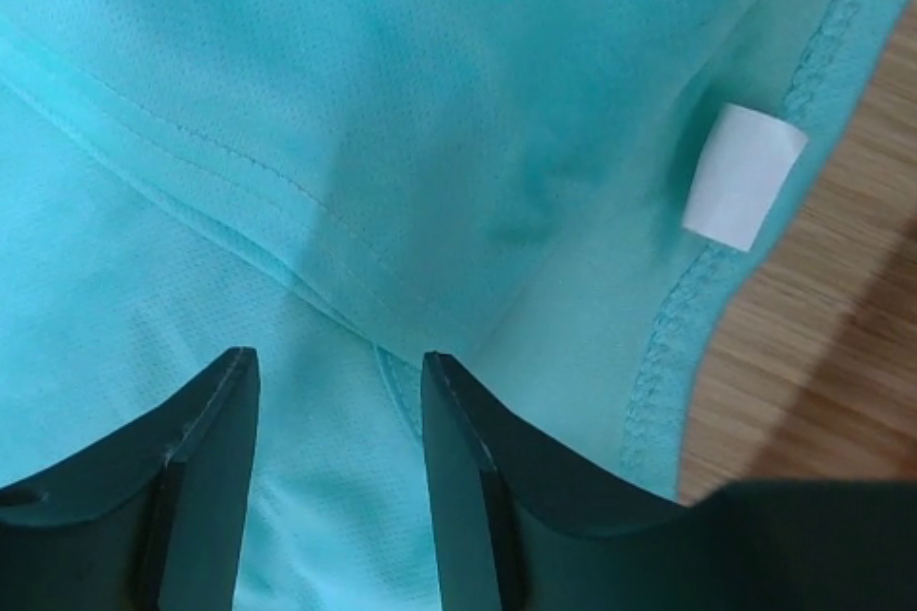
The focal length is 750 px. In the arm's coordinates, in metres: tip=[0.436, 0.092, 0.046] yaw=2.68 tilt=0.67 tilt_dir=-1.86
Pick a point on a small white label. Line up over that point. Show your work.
Small white label: pixel (750, 153)
Going straight down, the gripper lands at: (352, 330)
Gap right in the image ≈ 0.078 m
Gap up in the image ≈ 0.043 m
Image right, in the arm's axes = (cos(yaw), sin(yaw)) = (cos(2.68), sin(2.68)) = (-0.895, 0.445)
Image up, in the arm's axes = (-sin(yaw), cos(yaw)) = (-0.445, -0.895)
Move = gap right * image right + gap up * image up = 0.078 * (-0.895, 0.445) + 0.043 * (-0.445, -0.895) = (-0.089, -0.004) m
Goal = tip + move = (0.436, 0.092) + (-0.089, -0.004) = (0.347, 0.088) m
Length of the move = sqrt((-0.089)^2 + (-0.004)^2) = 0.089 m
Already lined up (within 0.02 m)? 0.089 >= 0.02, so no
